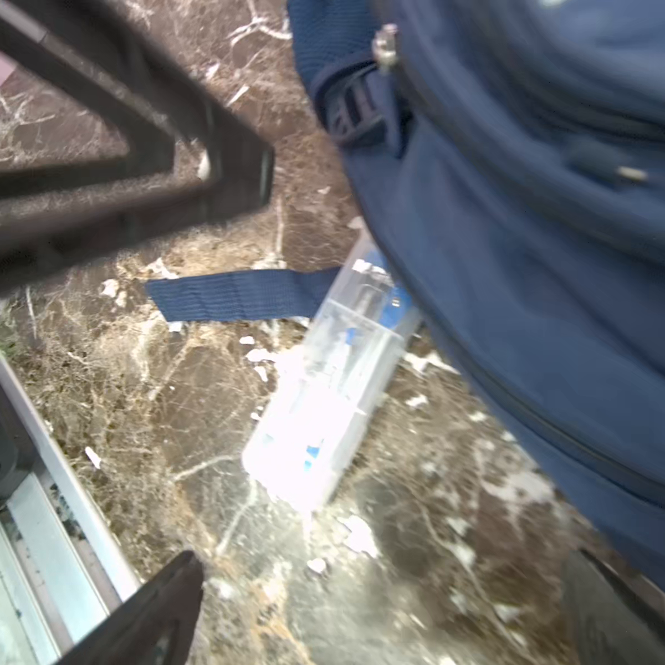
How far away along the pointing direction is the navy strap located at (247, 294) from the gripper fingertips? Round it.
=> 13 centimeters
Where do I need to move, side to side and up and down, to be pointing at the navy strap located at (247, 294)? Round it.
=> 7 centimeters left, 1 centimeter up
